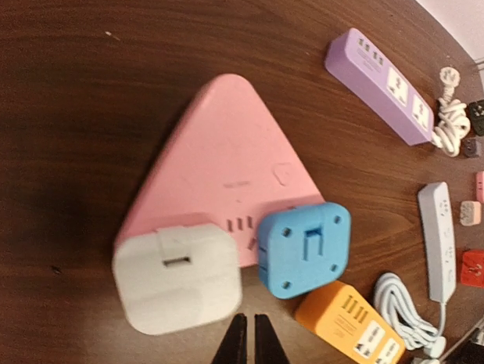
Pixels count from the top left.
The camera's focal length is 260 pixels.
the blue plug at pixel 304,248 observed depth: 15.5 centimeters
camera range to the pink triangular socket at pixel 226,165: 14.6 centimeters
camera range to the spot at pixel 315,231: 16.2 centimeters
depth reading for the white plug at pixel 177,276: 12.5 centimeters
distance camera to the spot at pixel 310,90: 22.6 centimeters
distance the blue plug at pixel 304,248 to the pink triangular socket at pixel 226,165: 6.9 centimeters
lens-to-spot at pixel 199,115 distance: 13.6 centimeters
